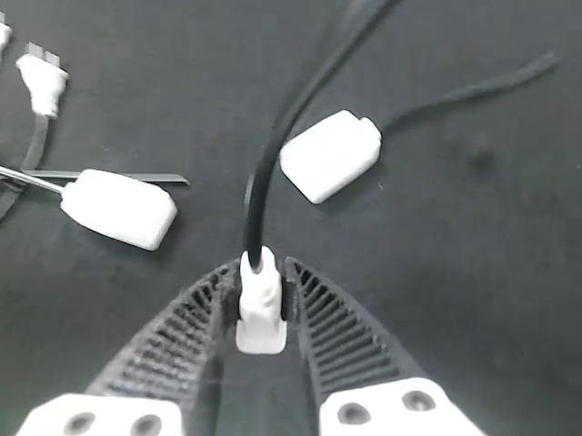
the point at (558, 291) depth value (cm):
19.7
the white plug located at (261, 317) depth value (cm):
12.1
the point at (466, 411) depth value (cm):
17.8
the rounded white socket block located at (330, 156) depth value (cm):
22.1
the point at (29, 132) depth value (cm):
26.6
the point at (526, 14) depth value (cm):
27.7
